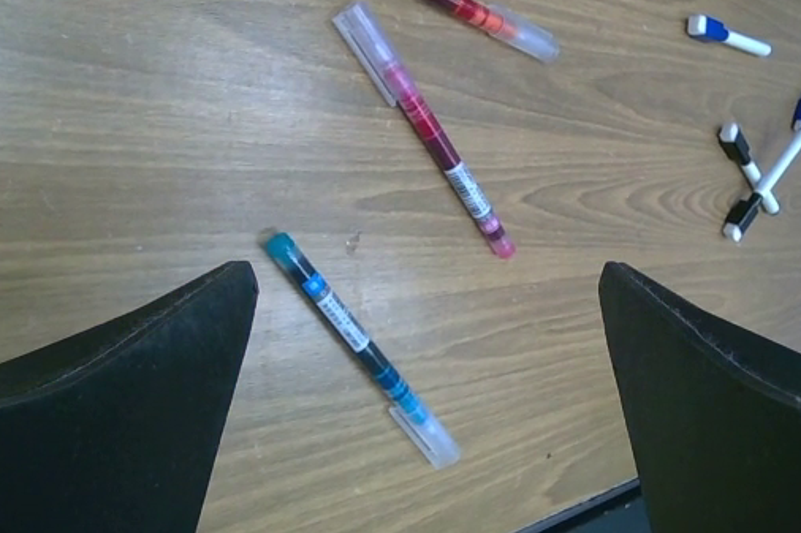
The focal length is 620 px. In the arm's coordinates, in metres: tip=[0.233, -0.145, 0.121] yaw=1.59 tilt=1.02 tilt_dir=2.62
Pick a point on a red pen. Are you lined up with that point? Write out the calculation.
Red pen: at (491, 18)
Spot straight below the gripper: (251, 237)
Error right in the image: about 0.111 m
Error up in the image: about 0.095 m
Image right, in the arm's axes = (cos(yaw), sin(yaw)) = (cos(1.59), sin(1.59)) = (-0.019, 1.000)
Image up, in the arm's axes = (-sin(yaw), cos(yaw)) = (-1.000, -0.019)
Move = error right * image right + error up * image up = 0.111 * (-0.019, 1.000) + 0.095 * (-1.000, -0.019) = (-0.097, 0.109) m
New position = tip + move = (0.233, -0.145) + (-0.097, 0.109) = (0.136, -0.036) m
Length of the move = sqrt((-0.097)^2 + 0.109^2) = 0.146 m
Lined up (within 0.02 m)? 0.146 >= 0.02, so no
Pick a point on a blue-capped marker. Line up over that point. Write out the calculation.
Blue-capped marker: at (410, 413)
Spot straight below the gripper: (251, 237)
Error right in the image: about 0.068 m
Error up in the image: about -0.084 m
Image right, in the arm's axes = (cos(yaw), sin(yaw)) = (cos(1.59), sin(1.59)) = (-0.019, 1.000)
Image up, in the arm's axes = (-sin(yaw), cos(yaw)) = (-1.000, -0.019)
Move = error right * image right + error up * image up = 0.068 * (-0.019, 1.000) + (-0.084) * (-1.000, -0.019) = (0.083, 0.070) m
New position = tip + move = (0.233, -0.145) + (0.083, 0.070) = (0.316, -0.075) m
Length of the move = sqrt(0.083^2 + 0.070^2) = 0.109 m
Lined up already (within 0.02 m)? 0.109 >= 0.02, so no
